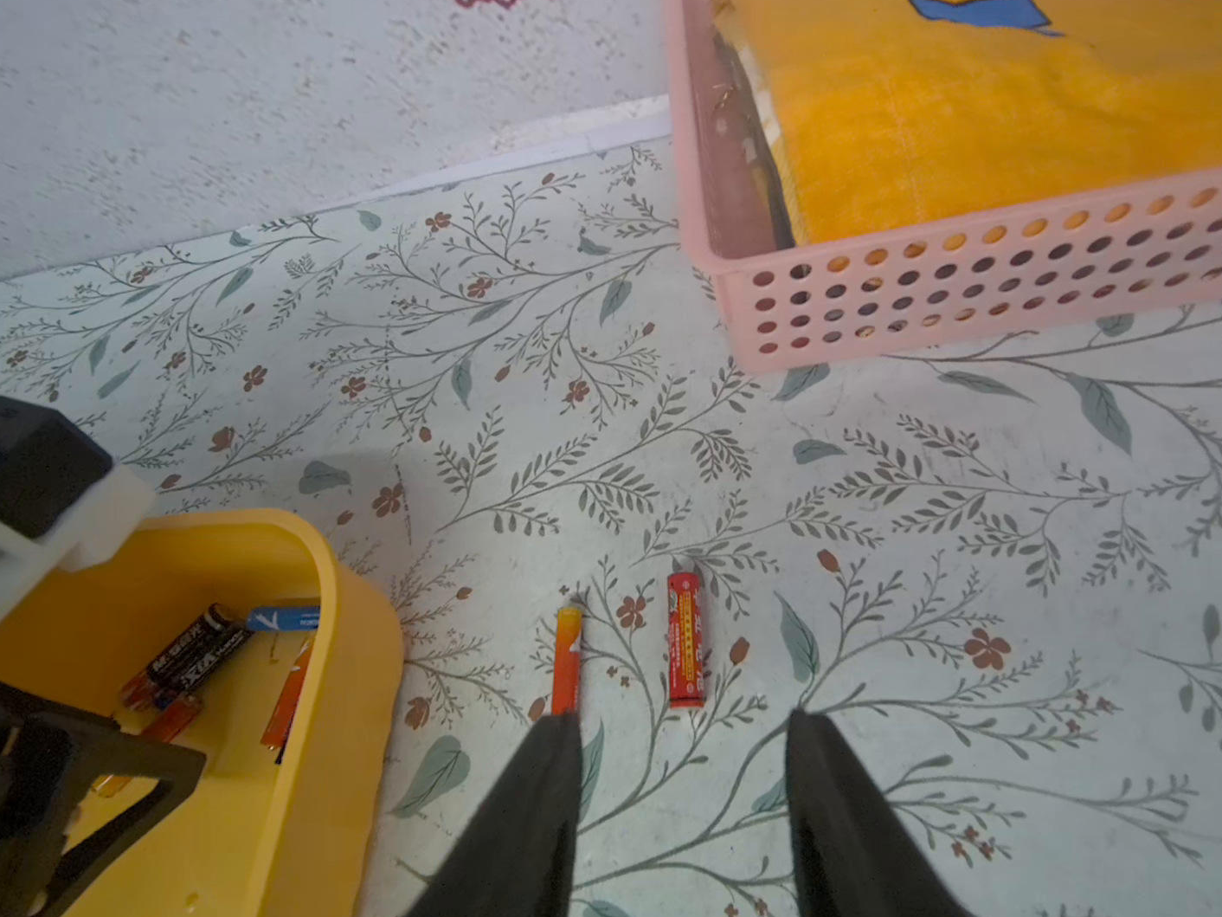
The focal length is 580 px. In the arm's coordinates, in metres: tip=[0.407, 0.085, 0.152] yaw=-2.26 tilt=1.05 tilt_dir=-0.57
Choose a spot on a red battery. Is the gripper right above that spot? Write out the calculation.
Red battery: pixel (684, 634)
Spot straight below the gripper: (759, 794)
Error right in the picture ≈ -0.025 m
Error up in the picture ≈ 0.049 m
Picture right, in the arm's axes = (cos(yaw), sin(yaw)) = (cos(-2.26), sin(-2.26)) = (-0.636, -0.772)
Picture up, in the arm's axes = (-sin(yaw), cos(yaw)) = (0.772, -0.636)
Move = error right × picture right + error up × picture up = -0.025 × (-0.636, -0.772) + 0.049 × (0.772, -0.636) = (0.054, -0.012) m
New position = tip + move = (0.407, 0.085) + (0.054, -0.012) = (0.461, 0.073) m
Distance to move = √(0.054² + (-0.012)²) = 0.055 m
Lined up (within 0.02 m)? 0.055 ≥ 0.02, so no
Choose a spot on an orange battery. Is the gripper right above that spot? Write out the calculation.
Orange battery: pixel (569, 619)
Spot straight below the gripper: (759, 794)
Error right in the picture ≈ -0.075 m
Error up in the picture ≈ 0.058 m
Picture right, in the arm's axes = (cos(yaw), sin(yaw)) = (cos(-2.26), sin(-2.26)) = (-0.636, -0.772)
Picture up, in the arm's axes = (-sin(yaw), cos(yaw)) = (0.772, -0.636)
Move = error right × picture right + error up × picture up = -0.075 × (-0.636, -0.772) + 0.058 × (0.772, -0.636) = (0.092, 0.021) m
New position = tip + move = (0.407, 0.085) + (0.092, 0.021) = (0.499, 0.106) m
Distance to move = √(0.092² + 0.021²) = 0.094 m
Lined up (within 0.02 m)? 0.094 ≥ 0.02, so no
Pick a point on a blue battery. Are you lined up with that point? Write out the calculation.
Blue battery: pixel (269, 619)
Spot straight below the gripper: (759, 794)
Error right in the picture ≈ -0.218 m
Error up in the picture ≈ 0.063 m
Picture right, in the arm's axes = (cos(yaw), sin(yaw)) = (cos(-2.26), sin(-2.26)) = (-0.636, -0.772)
Picture up, in the arm's axes = (-sin(yaw), cos(yaw)) = (0.772, -0.636)
Move = error right × picture right + error up × picture up = -0.218 × (-0.636, -0.772) + 0.063 × (0.772, -0.636) = (0.187, 0.128) m
New position = tip + move = (0.407, 0.085) + (0.187, 0.128) = (0.594, 0.213) m
Distance to move = √(0.187² + 0.128²) = 0.227 m
Lined up (within 0.02 m)? 0.227 ≥ 0.02, so no
